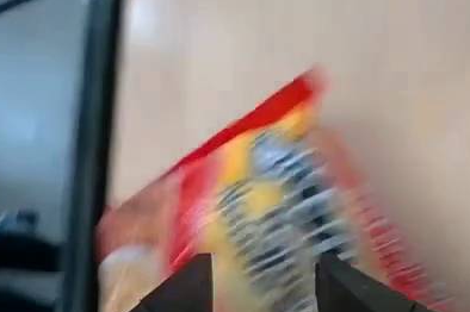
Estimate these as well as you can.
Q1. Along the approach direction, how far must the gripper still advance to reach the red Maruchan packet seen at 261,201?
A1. 0.02 m

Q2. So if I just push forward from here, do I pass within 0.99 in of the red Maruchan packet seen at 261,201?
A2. Yes

